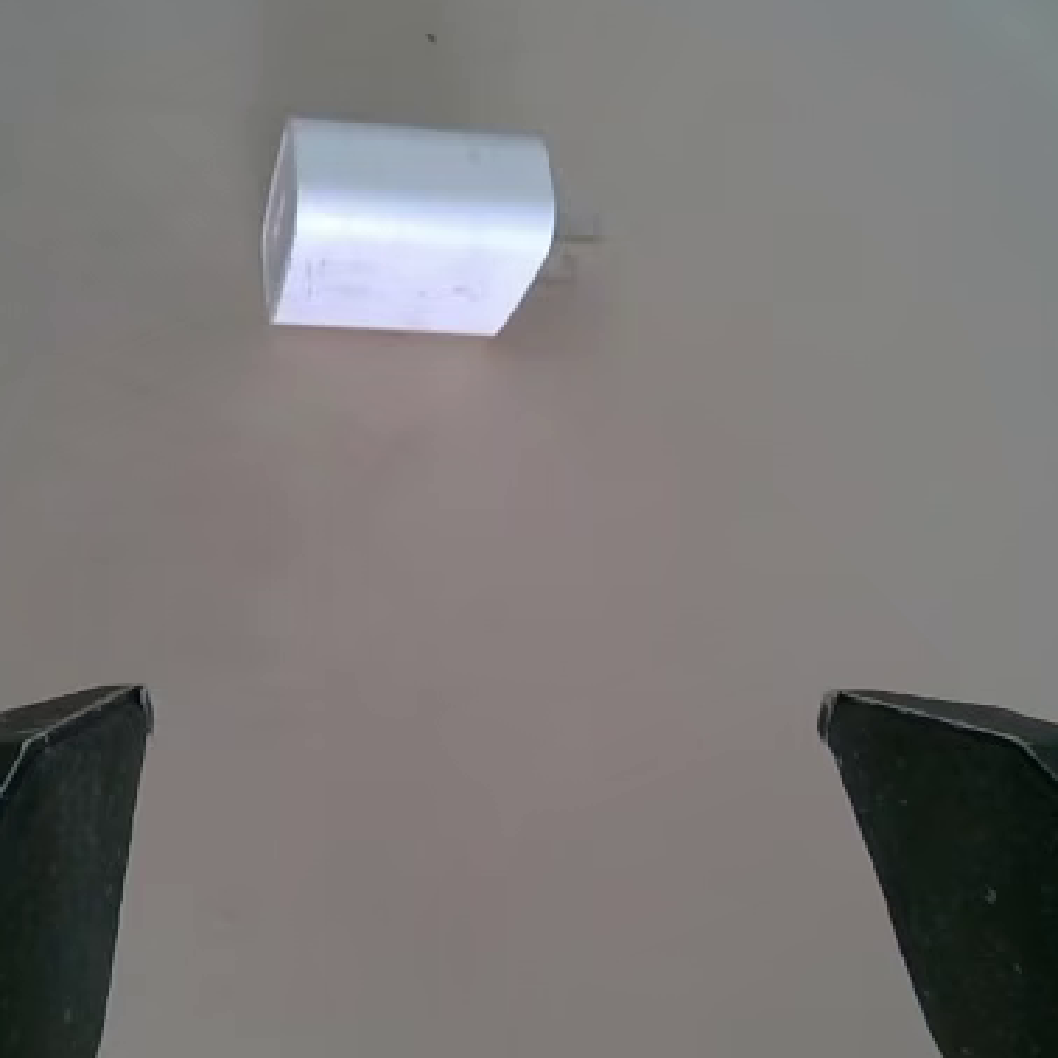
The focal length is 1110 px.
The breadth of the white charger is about 3.8 cm.
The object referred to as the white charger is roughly 5.5 cm long.
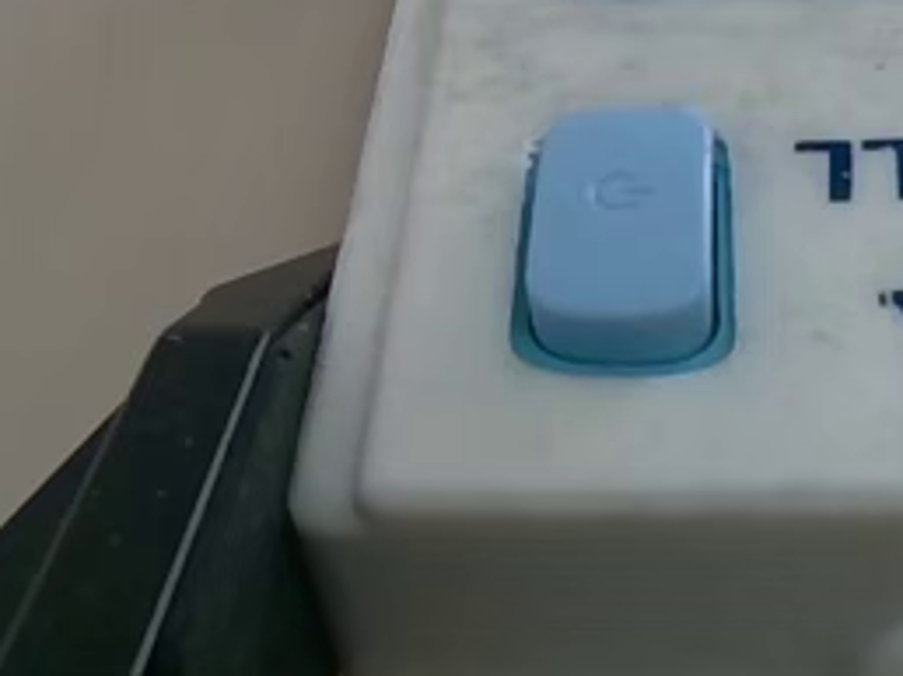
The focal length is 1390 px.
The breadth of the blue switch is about 1.2 cm.
